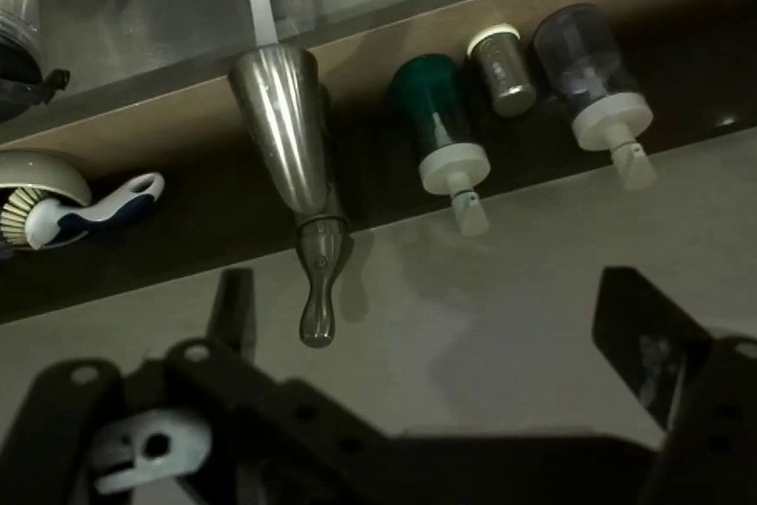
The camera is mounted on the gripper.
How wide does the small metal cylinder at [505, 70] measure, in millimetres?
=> Approx. 38 mm.
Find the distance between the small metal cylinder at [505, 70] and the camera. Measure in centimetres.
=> Approx. 54.8 cm.
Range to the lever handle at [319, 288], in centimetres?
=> Approx. 48.2 cm.
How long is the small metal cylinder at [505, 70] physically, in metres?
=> Approx. 0.081 m.
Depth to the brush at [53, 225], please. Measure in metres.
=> Approx. 0.610 m.
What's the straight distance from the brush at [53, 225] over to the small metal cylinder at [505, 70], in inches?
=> Approx. 17.3 in.
